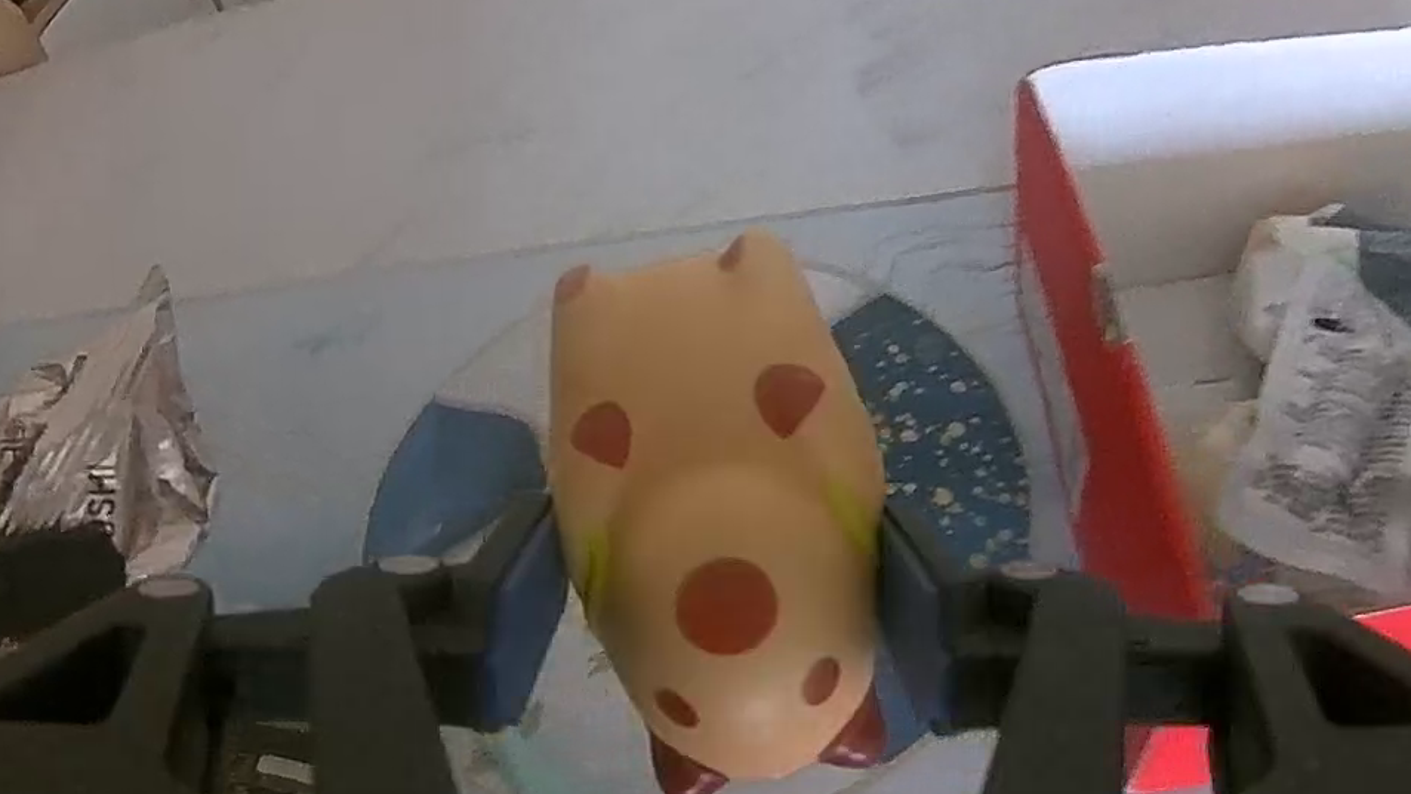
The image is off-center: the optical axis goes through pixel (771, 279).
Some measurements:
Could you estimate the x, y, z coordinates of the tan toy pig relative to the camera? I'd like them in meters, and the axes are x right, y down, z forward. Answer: (0.000, 0.025, 0.123)
